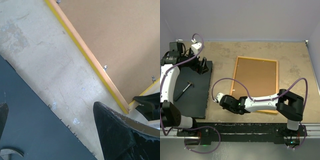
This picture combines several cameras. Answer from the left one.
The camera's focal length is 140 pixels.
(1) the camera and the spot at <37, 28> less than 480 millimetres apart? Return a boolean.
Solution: true
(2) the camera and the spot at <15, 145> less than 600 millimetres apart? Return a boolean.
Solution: true
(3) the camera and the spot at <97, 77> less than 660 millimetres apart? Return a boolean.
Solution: true
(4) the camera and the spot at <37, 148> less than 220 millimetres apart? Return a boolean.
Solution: false
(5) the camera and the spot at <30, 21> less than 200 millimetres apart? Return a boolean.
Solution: false
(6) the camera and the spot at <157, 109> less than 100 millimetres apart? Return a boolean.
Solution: false
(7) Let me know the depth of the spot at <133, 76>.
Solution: 419 millimetres
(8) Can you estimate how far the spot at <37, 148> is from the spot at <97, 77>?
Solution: 228 millimetres
